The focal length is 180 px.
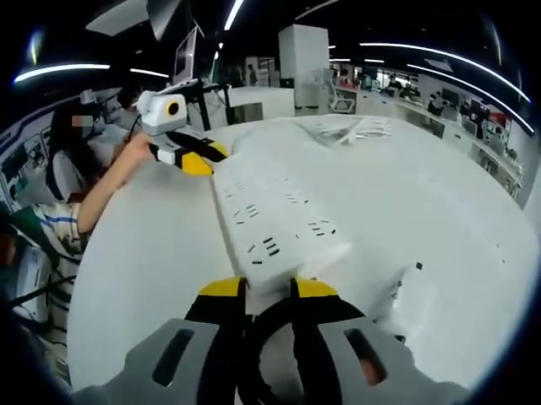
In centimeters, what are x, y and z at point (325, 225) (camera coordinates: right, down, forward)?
(4.8, 2.0, 14.8)

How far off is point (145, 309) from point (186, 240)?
0.299ft

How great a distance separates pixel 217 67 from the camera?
3.582 feet

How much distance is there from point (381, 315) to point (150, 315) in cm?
18.9

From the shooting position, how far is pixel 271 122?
0.52 metres

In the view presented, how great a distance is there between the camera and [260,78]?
13.994ft

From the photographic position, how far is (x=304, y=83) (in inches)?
136.68

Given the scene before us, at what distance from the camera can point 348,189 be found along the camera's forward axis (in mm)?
236

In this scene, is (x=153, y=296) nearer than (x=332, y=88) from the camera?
Yes

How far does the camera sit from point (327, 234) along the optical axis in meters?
0.14

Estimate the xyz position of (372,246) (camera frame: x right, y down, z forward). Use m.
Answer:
(0.106, 0.045, 0.158)

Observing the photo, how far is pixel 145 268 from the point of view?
149 millimetres

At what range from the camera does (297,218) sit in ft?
0.51

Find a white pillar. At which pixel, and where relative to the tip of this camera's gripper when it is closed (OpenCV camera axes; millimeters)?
(306, 52), offset (870, -3570, 2891)

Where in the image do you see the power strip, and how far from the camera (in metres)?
(270,215), 0.164 metres

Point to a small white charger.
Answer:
(407, 291)

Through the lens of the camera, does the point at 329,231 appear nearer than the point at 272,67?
Yes

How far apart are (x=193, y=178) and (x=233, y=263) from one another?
19.2 cm

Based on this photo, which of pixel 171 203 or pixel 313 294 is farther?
pixel 171 203

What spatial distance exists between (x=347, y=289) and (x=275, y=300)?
5.9 cm
